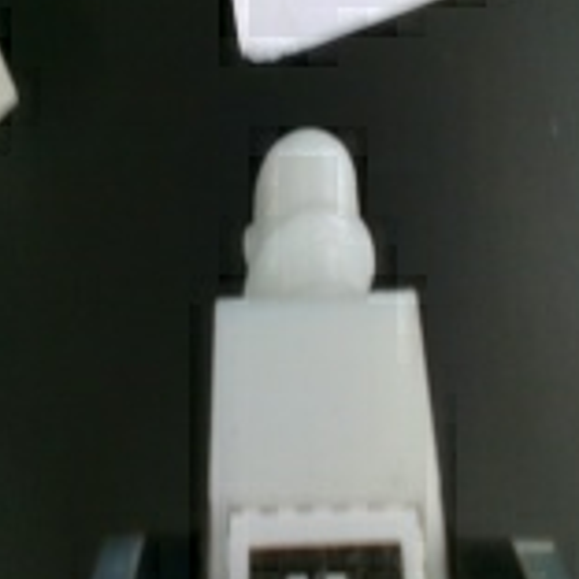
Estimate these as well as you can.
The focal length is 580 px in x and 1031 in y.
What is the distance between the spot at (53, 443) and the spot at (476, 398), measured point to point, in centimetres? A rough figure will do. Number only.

13

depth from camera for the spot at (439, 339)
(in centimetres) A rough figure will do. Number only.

19

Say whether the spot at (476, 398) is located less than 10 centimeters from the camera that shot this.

no

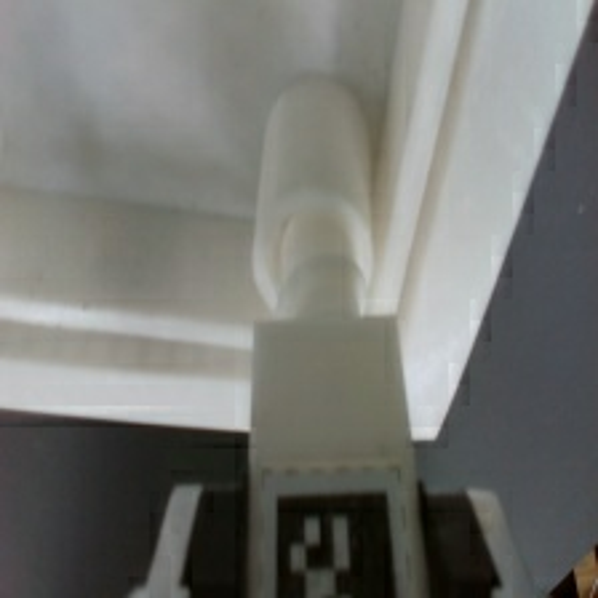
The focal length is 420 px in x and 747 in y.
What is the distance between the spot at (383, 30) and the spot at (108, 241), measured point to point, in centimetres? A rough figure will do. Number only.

9

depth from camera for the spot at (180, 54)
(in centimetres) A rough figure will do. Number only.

12

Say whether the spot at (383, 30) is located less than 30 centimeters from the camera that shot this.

yes

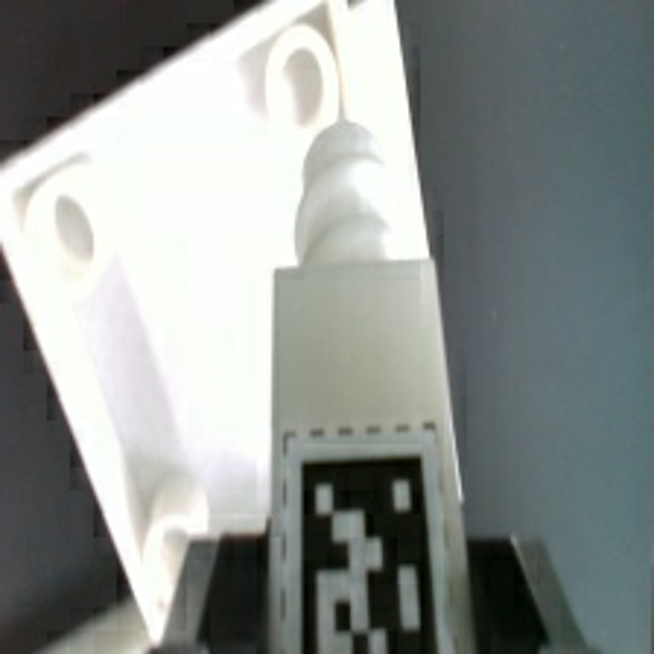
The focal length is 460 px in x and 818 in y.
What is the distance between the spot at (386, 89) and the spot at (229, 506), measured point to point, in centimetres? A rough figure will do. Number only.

16

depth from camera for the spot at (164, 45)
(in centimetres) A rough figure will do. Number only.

21

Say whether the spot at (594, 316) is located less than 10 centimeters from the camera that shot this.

no

